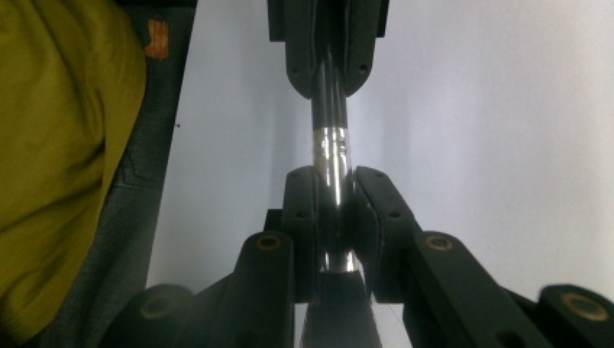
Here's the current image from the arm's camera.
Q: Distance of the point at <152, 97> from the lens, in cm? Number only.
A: 26.3
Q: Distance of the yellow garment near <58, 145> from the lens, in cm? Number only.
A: 22.4
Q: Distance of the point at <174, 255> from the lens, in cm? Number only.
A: 16.9
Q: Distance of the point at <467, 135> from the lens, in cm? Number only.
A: 17.9
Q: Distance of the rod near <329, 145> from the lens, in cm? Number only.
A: 9.1
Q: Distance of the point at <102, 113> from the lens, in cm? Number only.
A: 24.8
